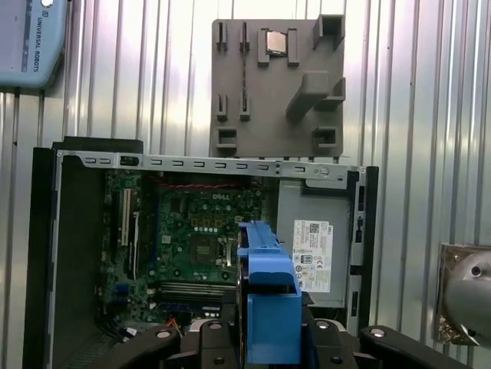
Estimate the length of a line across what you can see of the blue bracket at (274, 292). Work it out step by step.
True span ≈ 2.1 cm
Endpoints: (247, 295), (300, 290)
Span in pixels = sqrt((300 - 247)^2 + (295 - 290)^2) = 53 px
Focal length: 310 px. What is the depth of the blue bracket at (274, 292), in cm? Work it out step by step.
Distance = focal length * true span / span in pixels = 310 * 2.1 / 53 = 12.3 cm
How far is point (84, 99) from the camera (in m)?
0.489
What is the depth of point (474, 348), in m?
0.490
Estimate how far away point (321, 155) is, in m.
0.485
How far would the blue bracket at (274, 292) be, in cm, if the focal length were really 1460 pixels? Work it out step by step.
Distance = focal length * true span / span in pixels = 1460 * 2.1 / 53 = 57.8 cm
